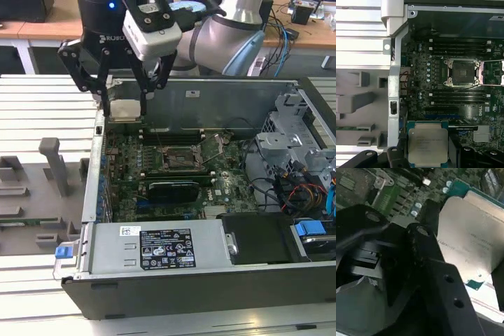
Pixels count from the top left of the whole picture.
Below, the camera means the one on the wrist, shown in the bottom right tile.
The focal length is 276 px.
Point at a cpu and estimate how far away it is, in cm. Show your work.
Position in the image: (473, 237)
Opposite edges: (439, 212), (502, 258)
Span in pixels = √((502 - 439)² + (258 - 212)²) = 78 px
Actual span ≈ 4.2 cm
Distance = focal length × actual span / span in pixels = 276 × 4.2 / 78 = 14.9 cm
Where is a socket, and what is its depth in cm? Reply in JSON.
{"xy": [343, 178], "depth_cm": 34.6}
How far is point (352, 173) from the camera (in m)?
0.343
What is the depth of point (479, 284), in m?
0.157
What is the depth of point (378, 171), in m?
0.344
